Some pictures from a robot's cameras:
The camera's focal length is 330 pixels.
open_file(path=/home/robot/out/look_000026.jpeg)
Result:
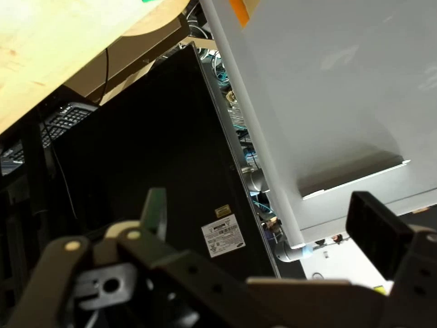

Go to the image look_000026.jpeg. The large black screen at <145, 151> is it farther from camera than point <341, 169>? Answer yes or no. no
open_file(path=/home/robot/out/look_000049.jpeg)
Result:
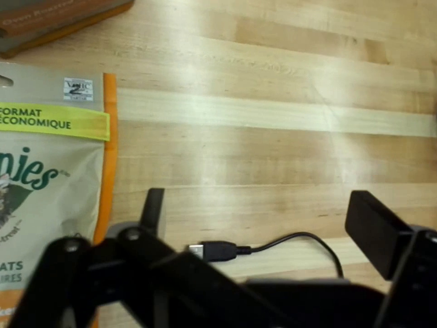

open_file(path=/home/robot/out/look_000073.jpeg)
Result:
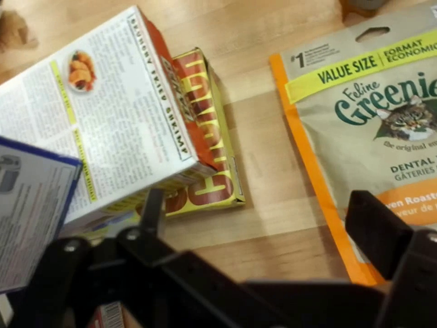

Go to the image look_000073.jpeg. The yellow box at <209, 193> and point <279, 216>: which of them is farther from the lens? point <279, 216>
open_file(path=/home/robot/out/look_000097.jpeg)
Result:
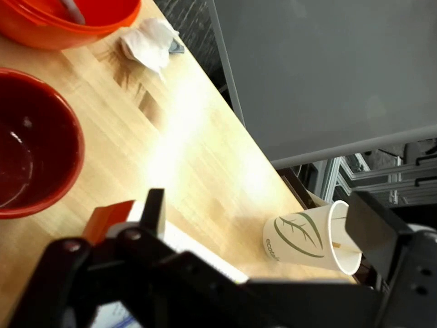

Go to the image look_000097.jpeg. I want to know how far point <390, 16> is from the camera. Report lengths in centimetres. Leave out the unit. 120.9
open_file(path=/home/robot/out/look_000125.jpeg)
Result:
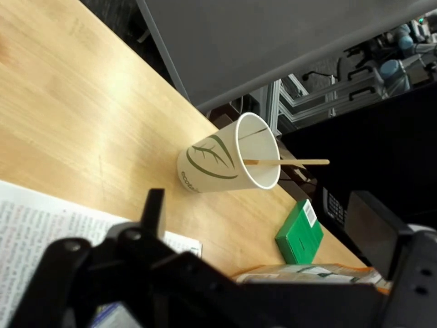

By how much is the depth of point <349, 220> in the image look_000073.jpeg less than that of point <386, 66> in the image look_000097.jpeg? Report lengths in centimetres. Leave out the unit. 108.1
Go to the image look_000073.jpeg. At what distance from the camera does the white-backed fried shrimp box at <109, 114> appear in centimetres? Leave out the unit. 24.6
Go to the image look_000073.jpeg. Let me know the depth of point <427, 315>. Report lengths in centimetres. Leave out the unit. 7.6
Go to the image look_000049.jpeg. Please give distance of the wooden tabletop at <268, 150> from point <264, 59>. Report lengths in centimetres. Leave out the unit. 9.0
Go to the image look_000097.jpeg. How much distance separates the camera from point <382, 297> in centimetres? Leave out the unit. 8.5
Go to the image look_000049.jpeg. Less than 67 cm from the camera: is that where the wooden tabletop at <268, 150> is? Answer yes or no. yes
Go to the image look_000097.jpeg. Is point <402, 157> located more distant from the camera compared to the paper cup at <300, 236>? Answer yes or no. yes
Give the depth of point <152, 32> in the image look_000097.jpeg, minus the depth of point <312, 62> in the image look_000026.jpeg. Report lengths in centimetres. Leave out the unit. -93.5
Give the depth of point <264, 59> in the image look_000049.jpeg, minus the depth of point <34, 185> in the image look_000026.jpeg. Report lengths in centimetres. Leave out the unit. -73.0
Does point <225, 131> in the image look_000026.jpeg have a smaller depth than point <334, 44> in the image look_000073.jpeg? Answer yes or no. no
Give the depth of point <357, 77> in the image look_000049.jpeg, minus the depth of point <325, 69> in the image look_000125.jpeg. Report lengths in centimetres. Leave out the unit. -283.6
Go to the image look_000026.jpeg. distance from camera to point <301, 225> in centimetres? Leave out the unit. 107.1
